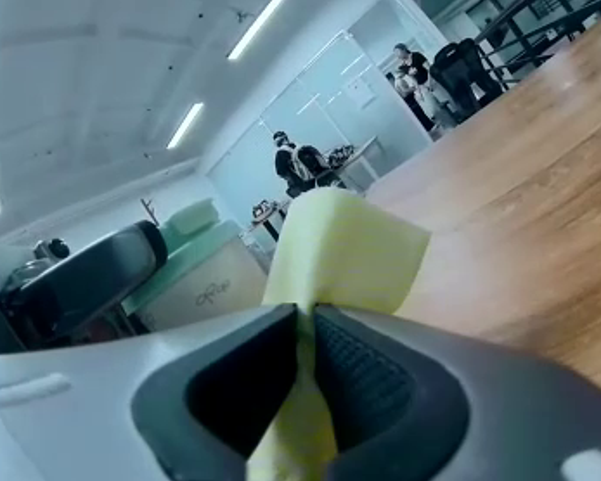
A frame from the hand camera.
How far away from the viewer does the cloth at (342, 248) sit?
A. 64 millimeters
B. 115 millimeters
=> B
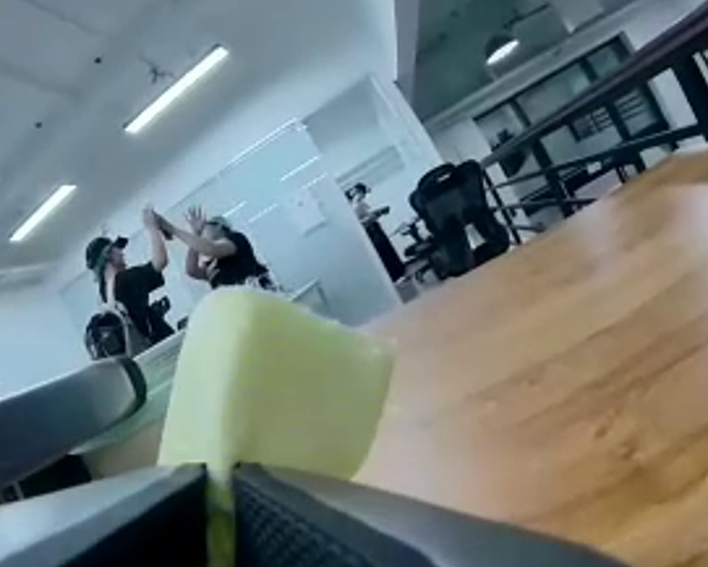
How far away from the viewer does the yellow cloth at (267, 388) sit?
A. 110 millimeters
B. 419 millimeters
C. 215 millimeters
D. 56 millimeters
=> A
